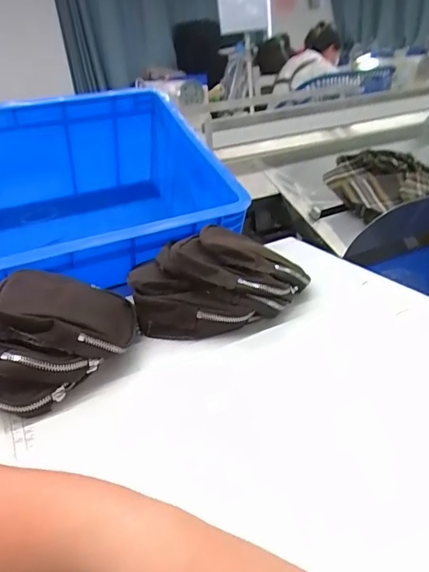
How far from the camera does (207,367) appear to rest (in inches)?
18.35

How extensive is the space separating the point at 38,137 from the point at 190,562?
81.9 cm

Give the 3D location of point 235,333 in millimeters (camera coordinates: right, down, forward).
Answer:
(22, 51, 483)

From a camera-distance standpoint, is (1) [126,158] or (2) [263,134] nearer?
(1) [126,158]

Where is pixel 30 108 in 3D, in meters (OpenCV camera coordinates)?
(-0.304, -0.293, 0.743)

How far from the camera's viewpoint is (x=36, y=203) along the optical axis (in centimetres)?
88.1

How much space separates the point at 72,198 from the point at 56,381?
1.965ft

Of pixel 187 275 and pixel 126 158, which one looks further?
pixel 126 158

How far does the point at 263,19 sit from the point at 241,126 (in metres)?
1.713

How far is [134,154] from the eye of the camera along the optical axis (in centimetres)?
96.0

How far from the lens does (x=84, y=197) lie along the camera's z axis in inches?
36.17

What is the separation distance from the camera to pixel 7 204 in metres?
0.863

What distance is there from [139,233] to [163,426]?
25.0 cm

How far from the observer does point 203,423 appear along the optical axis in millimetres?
469

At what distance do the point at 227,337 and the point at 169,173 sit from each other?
49.8 cm

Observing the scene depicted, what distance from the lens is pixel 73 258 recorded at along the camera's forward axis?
55.8cm

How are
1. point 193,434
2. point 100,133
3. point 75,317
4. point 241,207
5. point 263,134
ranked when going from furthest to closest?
point 263,134, point 100,133, point 241,207, point 193,434, point 75,317

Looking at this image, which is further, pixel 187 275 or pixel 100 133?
pixel 100 133

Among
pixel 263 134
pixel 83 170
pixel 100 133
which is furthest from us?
pixel 263 134

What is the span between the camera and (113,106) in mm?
823

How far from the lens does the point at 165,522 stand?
0.586 feet

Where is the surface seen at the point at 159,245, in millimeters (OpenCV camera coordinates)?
(-74, -54, 610)

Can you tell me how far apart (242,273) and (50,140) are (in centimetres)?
55.5
